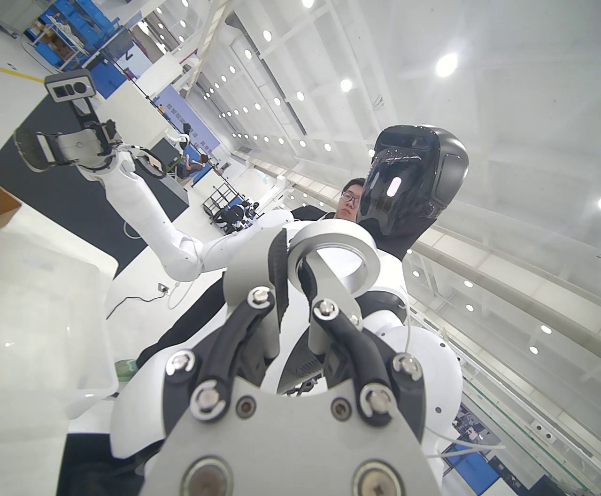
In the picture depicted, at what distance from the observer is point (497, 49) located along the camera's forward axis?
2482mm

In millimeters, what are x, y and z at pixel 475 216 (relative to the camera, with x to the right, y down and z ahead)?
(3731, -709, 4421)

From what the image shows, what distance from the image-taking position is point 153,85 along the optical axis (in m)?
5.268

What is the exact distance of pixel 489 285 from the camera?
14.300ft

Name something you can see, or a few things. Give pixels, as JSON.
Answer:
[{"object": "large silver metal ring", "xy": [333, 255]}]

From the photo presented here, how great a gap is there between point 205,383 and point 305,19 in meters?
5.820

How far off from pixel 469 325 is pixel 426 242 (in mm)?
2463

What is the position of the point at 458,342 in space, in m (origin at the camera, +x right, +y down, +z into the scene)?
(4.369, 2.407, 5.676)

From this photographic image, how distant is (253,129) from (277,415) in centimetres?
846.8

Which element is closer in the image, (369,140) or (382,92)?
(382,92)

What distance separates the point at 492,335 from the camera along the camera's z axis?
17.098ft

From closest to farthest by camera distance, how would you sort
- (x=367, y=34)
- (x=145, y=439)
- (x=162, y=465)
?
(x=162, y=465) → (x=145, y=439) → (x=367, y=34)

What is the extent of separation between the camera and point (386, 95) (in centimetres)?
395.8

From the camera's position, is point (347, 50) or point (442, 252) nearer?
point (347, 50)

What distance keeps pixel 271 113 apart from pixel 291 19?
2.767 meters

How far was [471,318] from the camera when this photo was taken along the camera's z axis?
18.419ft

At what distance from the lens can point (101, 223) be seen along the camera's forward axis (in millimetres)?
1110

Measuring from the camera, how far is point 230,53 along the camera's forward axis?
20.233 ft
